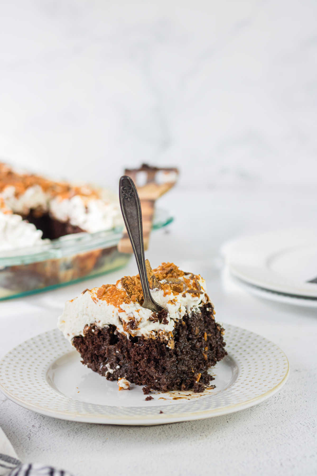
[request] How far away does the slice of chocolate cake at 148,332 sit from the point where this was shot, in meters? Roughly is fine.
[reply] 0.41 meters
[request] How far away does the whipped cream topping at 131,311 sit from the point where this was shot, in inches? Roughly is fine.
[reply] 16 inches
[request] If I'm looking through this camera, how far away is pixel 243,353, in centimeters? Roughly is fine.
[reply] 44 centimeters
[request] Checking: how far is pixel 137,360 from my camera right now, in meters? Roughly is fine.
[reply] 0.42 meters
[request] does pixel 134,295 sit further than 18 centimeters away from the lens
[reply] Yes
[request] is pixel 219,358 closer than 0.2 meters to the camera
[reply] No
